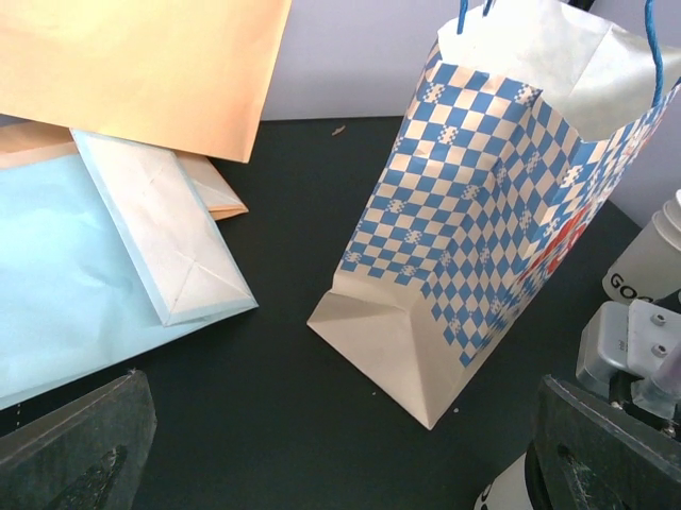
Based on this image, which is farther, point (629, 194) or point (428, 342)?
point (629, 194)

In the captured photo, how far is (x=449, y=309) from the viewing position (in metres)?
0.32

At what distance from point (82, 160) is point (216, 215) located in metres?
0.14

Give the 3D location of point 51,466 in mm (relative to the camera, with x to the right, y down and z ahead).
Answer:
(-45, 32, 64)

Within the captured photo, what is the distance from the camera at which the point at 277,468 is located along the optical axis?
1.058ft

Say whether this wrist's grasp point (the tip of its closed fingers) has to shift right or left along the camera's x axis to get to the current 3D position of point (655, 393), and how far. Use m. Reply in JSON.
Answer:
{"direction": "right", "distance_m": 0.123}

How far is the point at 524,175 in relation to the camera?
0.774 ft

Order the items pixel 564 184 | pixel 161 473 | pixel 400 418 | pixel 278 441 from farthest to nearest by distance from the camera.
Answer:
pixel 400 418 → pixel 278 441 → pixel 161 473 → pixel 564 184

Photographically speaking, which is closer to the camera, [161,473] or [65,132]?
[161,473]

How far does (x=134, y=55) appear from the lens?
0.38 meters

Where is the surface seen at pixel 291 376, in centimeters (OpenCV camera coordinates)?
(-4.6, 10.7, 37.5)

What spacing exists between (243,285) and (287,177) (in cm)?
20.3

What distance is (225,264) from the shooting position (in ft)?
1.35

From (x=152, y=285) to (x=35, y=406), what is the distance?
12.2cm

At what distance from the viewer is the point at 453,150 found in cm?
25.8

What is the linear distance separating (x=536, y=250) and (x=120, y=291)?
0.32 metres

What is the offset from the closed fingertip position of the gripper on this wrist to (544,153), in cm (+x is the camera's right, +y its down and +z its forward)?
(10.6, -8.8, 12.4)

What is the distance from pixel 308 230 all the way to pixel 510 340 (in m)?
0.26

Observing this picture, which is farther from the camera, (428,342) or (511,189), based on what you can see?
(428,342)

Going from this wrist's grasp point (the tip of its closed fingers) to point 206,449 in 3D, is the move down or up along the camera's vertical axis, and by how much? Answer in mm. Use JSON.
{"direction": "down", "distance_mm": 115}

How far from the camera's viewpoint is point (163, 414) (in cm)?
32.9

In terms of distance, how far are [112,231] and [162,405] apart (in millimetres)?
158

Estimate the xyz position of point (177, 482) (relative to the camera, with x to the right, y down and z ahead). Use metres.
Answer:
(-0.120, 0.164, 0.300)

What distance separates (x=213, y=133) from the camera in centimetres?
46.1

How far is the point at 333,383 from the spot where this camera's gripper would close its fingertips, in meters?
0.30

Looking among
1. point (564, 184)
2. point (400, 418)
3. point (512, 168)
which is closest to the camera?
point (564, 184)

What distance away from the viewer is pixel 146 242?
0.36 metres
